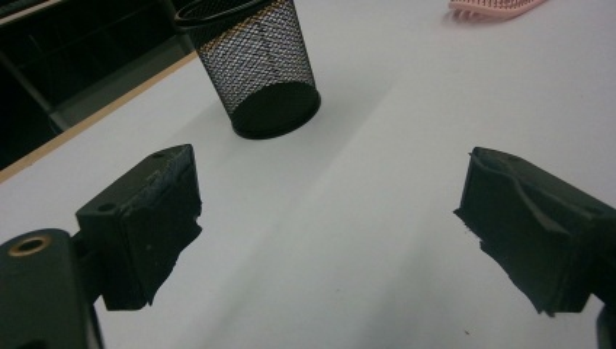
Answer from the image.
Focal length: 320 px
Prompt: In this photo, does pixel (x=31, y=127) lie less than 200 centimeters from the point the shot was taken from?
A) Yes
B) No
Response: A

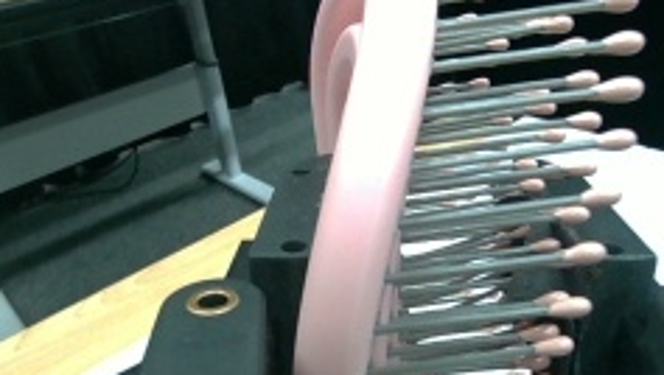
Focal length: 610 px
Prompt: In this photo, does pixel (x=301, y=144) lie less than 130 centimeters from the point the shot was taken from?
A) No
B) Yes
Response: A

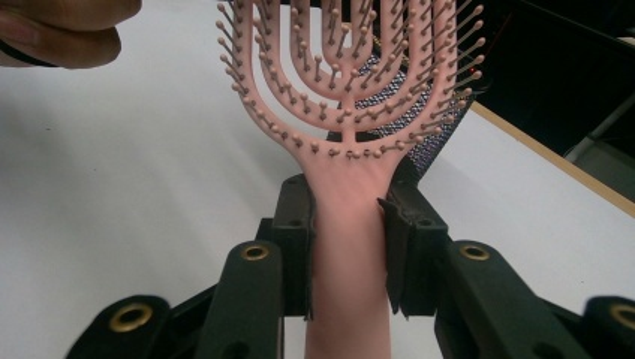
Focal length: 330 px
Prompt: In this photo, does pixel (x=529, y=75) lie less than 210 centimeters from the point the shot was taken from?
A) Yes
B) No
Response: A

